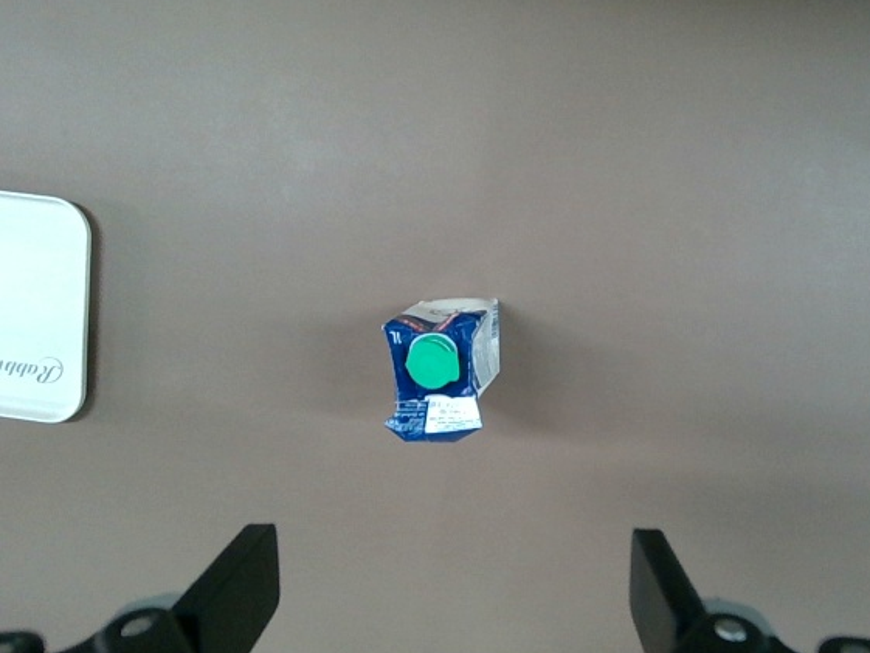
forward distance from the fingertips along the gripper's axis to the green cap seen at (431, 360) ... 8 inches
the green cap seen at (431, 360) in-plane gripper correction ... left: 1 inch, up: 1 inch
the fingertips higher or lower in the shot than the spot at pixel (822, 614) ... higher
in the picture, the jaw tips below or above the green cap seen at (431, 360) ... below
